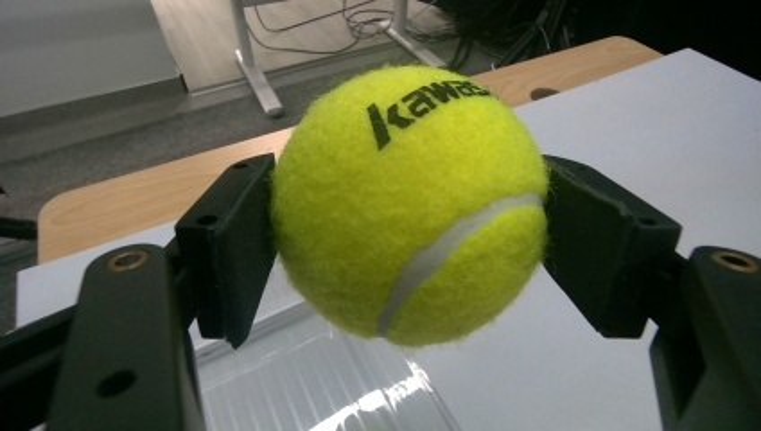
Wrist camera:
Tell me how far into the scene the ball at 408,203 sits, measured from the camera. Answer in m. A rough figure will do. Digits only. 0.06
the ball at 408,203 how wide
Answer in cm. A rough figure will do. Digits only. 5
